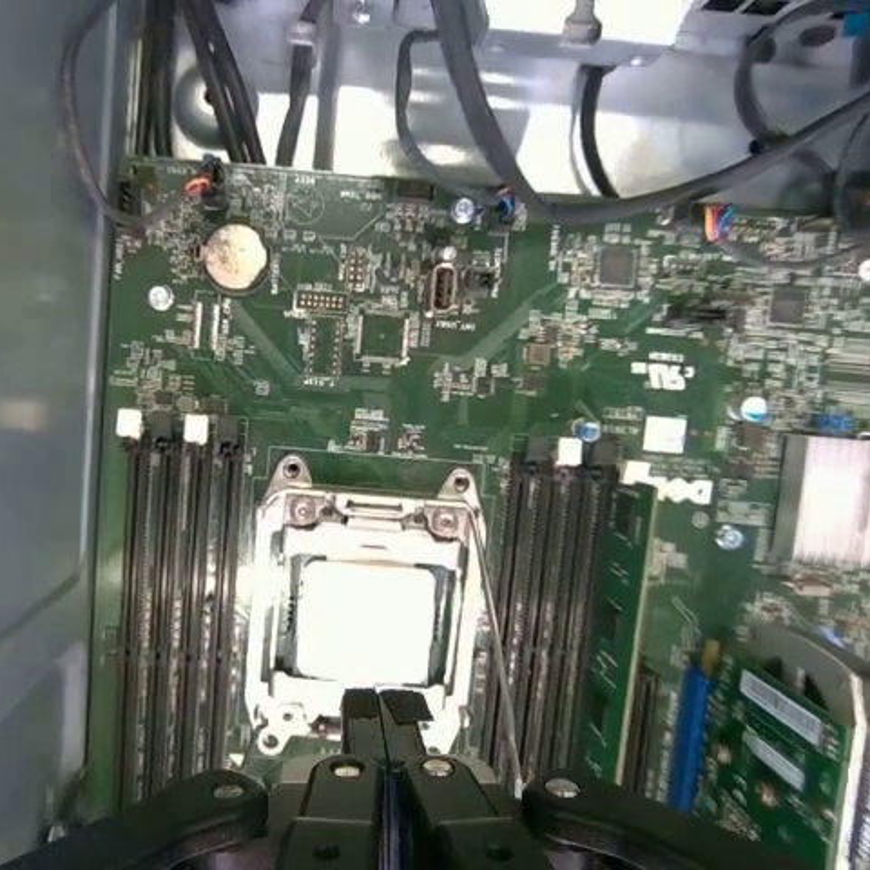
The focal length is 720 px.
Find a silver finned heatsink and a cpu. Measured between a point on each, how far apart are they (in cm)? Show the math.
Silver finned heatsink: pixel (849, 499), depth ~ 22.8 cm
Cpu: pixel (368, 618), depth ~ 23.7 cm
Offset in the image plane ~ 15.9 cm
Depth offset = 23.7 - 22.8 = 0.9 cm
Distance = sqrt(offset in the image plane**2 + depth offset**2) = sqrt(15.9**2 + 0.9**2) = 15.9 cm
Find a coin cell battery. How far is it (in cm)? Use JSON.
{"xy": [236, 260], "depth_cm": 22.8}
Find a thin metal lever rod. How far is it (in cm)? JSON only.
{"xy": [490, 618], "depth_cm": 24.4}
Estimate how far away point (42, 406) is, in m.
0.194
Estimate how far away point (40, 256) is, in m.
0.182
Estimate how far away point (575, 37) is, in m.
0.150
